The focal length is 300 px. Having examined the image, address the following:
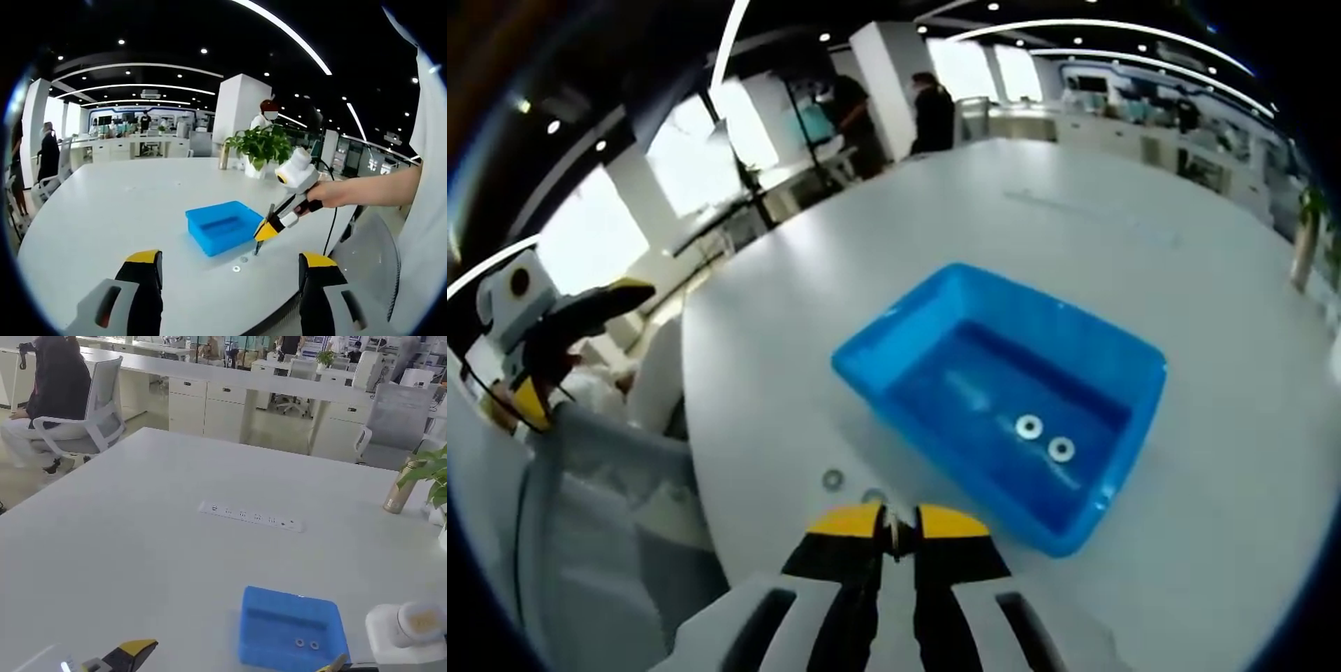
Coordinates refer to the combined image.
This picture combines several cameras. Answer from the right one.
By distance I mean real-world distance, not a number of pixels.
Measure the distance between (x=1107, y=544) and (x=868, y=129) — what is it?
9.294 ft

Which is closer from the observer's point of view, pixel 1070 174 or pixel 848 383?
pixel 848 383

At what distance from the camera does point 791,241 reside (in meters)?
0.535

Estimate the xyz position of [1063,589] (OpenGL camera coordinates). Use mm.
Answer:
(87, -120, -102)

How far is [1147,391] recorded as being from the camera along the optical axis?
0.112 meters

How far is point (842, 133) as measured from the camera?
6.015 ft

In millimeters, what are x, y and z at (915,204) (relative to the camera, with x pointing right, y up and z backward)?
(34, 280, -478)

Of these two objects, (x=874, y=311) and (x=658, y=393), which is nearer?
(x=874, y=311)

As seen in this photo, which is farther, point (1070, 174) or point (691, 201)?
point (691, 201)

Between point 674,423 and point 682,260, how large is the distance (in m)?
3.431

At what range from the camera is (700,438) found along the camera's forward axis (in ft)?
0.806

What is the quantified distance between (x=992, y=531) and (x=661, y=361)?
42.03 inches

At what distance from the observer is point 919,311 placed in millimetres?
209

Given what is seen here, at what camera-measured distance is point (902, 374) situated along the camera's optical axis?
0.224 metres

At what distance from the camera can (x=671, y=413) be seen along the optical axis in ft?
2.495

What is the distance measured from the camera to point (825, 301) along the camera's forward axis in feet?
1.092

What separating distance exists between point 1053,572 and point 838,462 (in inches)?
6.08
